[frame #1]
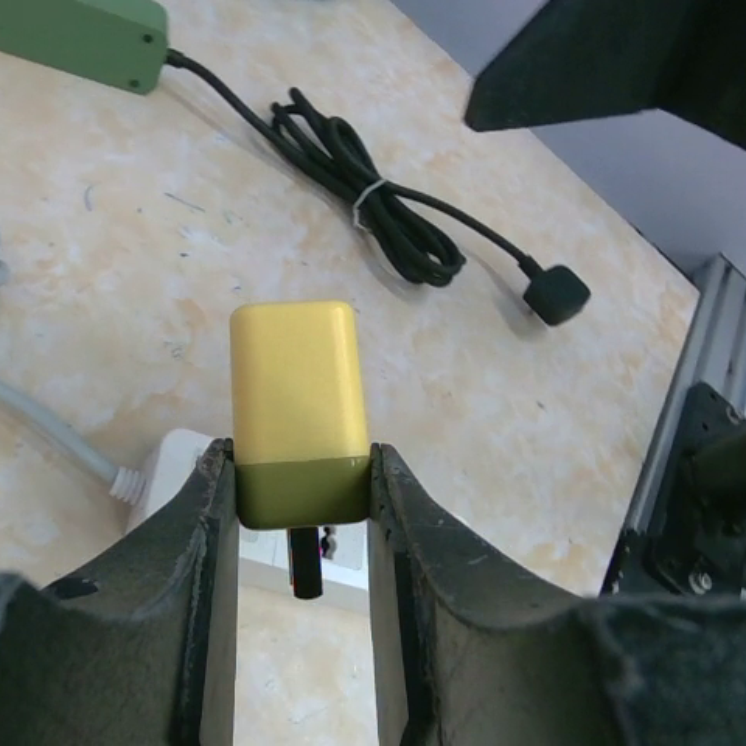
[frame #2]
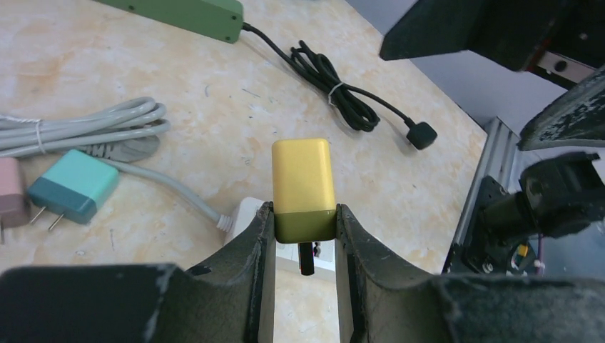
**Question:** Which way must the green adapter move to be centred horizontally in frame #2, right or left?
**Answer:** Right

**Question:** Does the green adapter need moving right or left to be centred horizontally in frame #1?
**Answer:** Right

